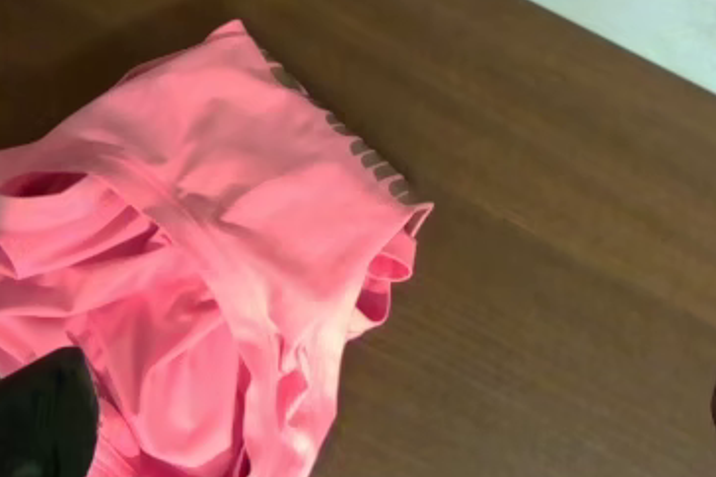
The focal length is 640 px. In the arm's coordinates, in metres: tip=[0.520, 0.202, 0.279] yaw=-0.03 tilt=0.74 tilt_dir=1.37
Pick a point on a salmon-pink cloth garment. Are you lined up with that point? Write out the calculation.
Salmon-pink cloth garment: at (178, 239)
Where the gripper would land, going straight down: (332, 343)
Gap right in the image: about -0.077 m
Gap up in the image: about 0.048 m
Image right, in the arm's axes = (cos(yaw), sin(yaw)) = (cos(-0.03), sin(-0.03)) = (1.000, -0.030)
Image up, in the arm's axes = (-sin(yaw), cos(yaw)) = (0.030, 1.000)
Move = gap right * image right + gap up * image up = -0.077 * (1.000, -0.030) + 0.048 * (0.030, 1.000) = (-0.076, 0.050) m
New position = tip + move = (0.520, 0.202) + (-0.076, 0.050) = (0.444, 0.252) m
Length of the move = sqrt((-0.076)^2 + 0.050^2) = 0.091 m
Lined up (within 0.02 m)? 0.091 >= 0.02, so no
